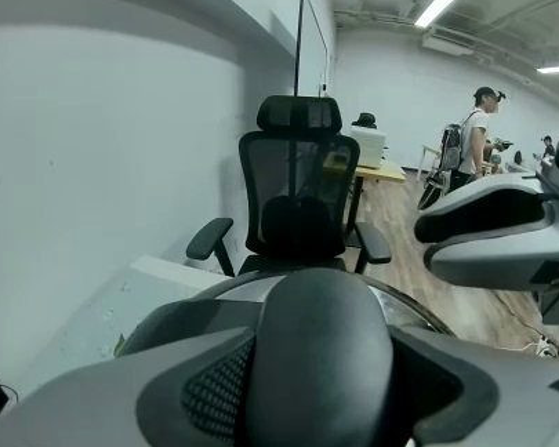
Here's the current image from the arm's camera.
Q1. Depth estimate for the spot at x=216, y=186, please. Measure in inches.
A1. 38.3

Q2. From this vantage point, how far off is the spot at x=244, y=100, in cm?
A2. 107.3

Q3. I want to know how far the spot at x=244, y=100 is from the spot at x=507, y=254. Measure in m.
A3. 1.265

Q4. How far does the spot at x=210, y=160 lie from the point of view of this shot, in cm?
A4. 90.1

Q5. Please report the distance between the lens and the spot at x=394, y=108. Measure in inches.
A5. 143.1

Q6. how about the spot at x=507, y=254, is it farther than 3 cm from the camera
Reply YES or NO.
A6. YES

